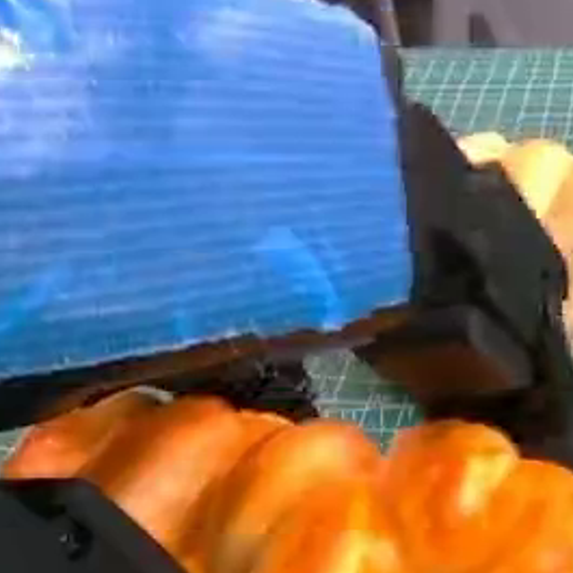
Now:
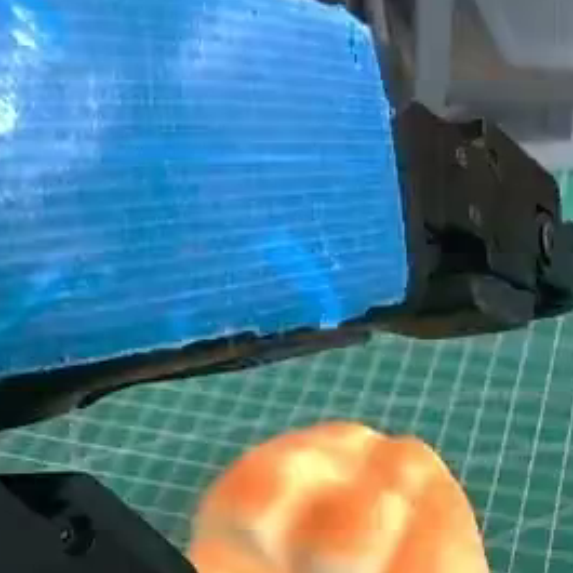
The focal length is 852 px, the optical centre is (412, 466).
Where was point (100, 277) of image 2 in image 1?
on the gripper
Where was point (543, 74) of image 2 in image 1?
hidden
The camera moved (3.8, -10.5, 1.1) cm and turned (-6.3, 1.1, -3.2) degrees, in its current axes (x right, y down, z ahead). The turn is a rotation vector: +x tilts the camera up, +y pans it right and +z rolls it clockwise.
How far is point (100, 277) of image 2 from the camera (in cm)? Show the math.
Match in image 1: it moves with the camera, so can't triangulate
Estimated depth ≈ 6.3 cm
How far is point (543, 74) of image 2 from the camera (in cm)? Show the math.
Match in image 1: hidden, so can't triangulate
Estimated depth ≈ 90.1 cm
